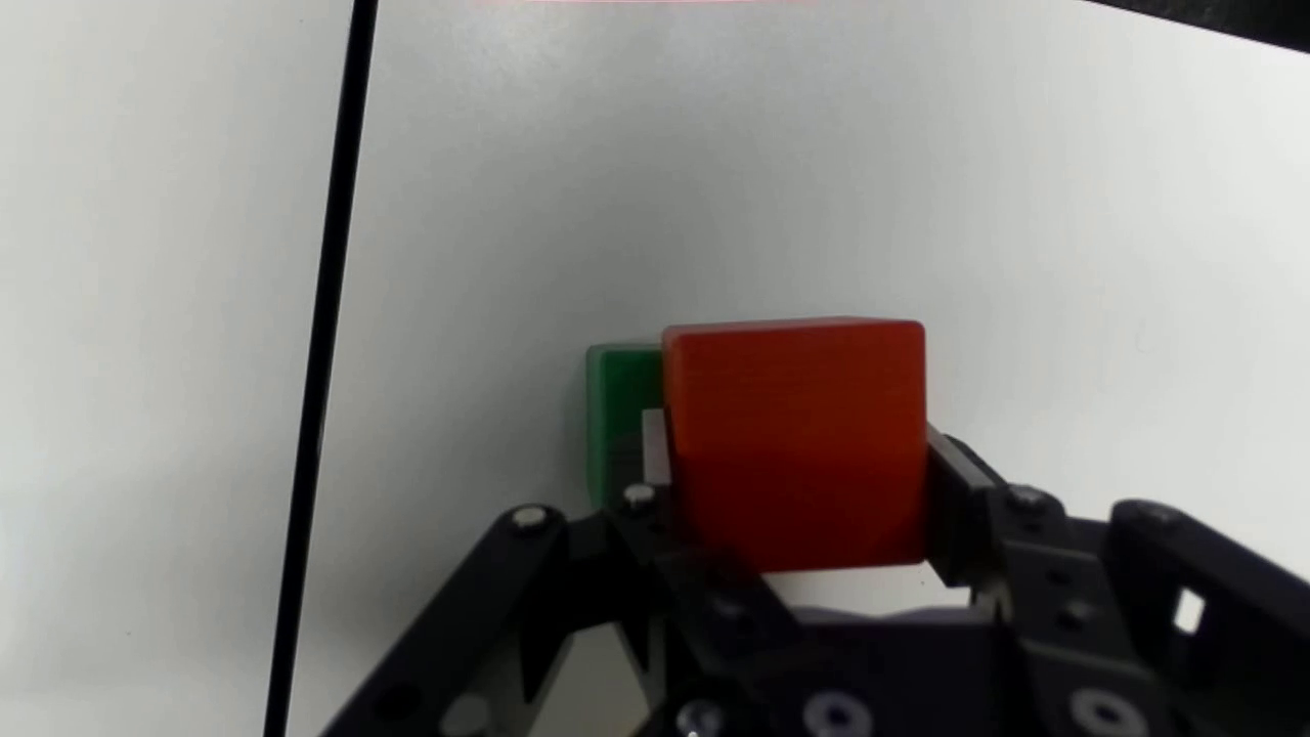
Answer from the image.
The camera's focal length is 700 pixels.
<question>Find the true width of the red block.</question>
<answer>2.1 in.</answer>
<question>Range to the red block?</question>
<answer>5.7 in.</answer>
